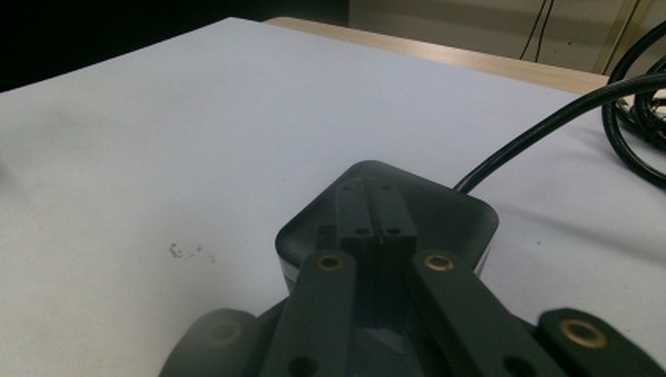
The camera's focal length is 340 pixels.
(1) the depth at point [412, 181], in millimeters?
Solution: 126 millimeters
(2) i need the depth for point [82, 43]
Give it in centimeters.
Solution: 59.6 centimeters
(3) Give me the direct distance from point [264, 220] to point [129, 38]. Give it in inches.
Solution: 25.6 inches
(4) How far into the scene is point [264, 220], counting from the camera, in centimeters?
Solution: 20.0 centimeters
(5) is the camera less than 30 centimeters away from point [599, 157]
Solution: yes
